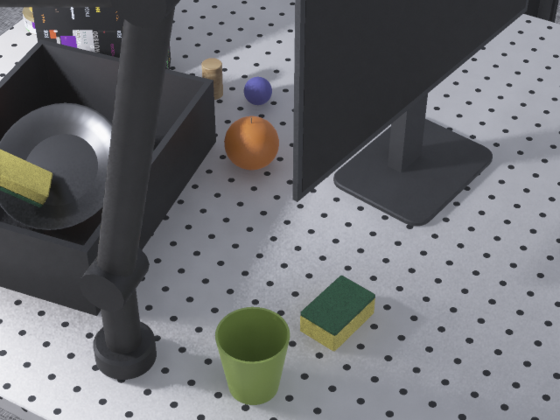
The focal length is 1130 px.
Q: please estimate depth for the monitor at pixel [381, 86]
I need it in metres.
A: 1.53 m
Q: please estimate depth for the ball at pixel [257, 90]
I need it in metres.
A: 1.83 m
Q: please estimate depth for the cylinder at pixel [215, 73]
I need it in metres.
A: 1.84 m
